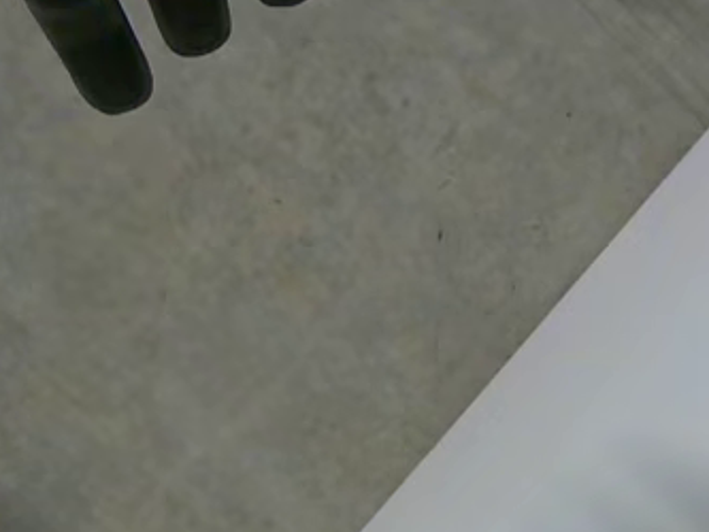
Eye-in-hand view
(1) Tell me the distance from the viewpoint to point column 477, row 507. I need it in m.
Solution: 0.471 metres
(2) From where the camera stands, is point column 484, row 454 or point column 644, row 181 closer?
Solution: point column 484, row 454
(3) Judging by depth only, is point column 369, row 209 nearer to the viewer than point column 518, row 507? Answer yes or no.
Solution: no
(4) How much distance lies between point column 484, row 454 and point column 644, row 181, point to point? I need it in m.
Solution: 0.248 metres
